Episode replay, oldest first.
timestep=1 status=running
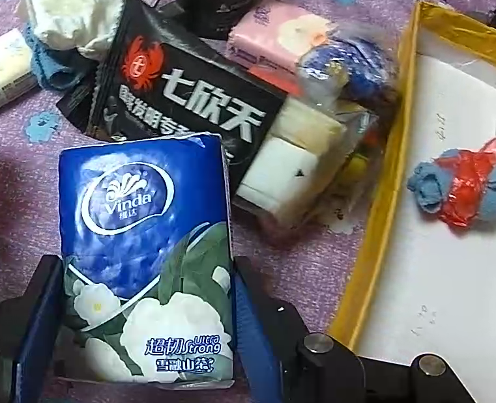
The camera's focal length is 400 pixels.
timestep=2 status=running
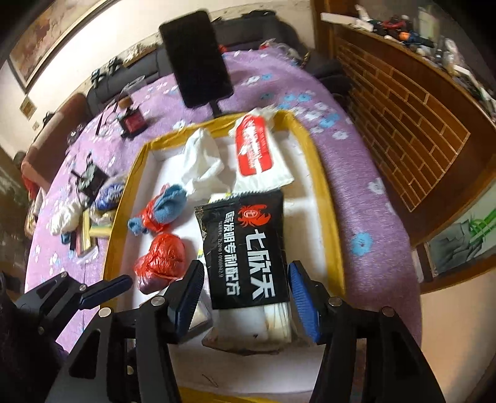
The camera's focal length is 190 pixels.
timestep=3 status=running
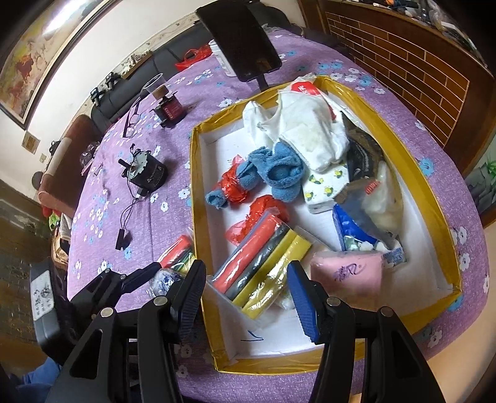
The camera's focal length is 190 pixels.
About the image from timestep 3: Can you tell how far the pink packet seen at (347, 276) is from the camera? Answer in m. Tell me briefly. About 0.113 metres from the camera.
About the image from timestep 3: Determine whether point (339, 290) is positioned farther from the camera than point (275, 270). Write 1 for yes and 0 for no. 0
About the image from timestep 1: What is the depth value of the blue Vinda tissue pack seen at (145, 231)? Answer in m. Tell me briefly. Its depth is about 0.108 metres.
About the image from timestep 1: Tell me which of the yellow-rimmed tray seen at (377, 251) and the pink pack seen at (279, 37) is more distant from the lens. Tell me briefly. The pink pack lies farther out.
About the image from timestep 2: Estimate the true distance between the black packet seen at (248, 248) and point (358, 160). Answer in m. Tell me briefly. The distance is about 0.179 metres.
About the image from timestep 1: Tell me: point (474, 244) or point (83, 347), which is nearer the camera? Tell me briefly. Point (83, 347) is nearer the lens.
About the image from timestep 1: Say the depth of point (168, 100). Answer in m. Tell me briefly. I'd say 0.161 metres.
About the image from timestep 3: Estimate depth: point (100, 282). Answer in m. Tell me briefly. I'd say 0.165 metres.
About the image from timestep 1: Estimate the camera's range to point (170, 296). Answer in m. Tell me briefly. Close to 0.105 metres.
